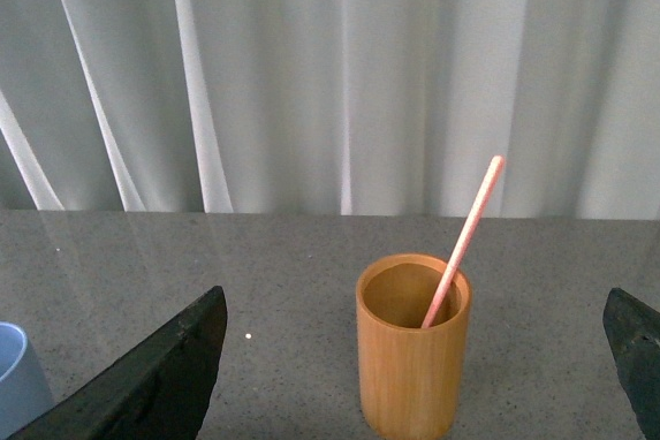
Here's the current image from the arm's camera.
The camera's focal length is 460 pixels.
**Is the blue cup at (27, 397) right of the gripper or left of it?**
left

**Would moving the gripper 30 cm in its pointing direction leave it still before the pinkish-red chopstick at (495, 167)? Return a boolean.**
false

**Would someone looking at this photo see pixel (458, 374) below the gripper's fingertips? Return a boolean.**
true

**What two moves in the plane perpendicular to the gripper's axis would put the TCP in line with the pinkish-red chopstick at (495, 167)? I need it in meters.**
right: 0.077 m, down: 0.068 m

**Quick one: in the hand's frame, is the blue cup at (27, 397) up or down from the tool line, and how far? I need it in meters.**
down: 0.207 m

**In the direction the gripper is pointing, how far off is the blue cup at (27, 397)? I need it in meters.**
0.125 m

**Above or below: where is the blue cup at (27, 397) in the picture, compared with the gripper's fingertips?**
below

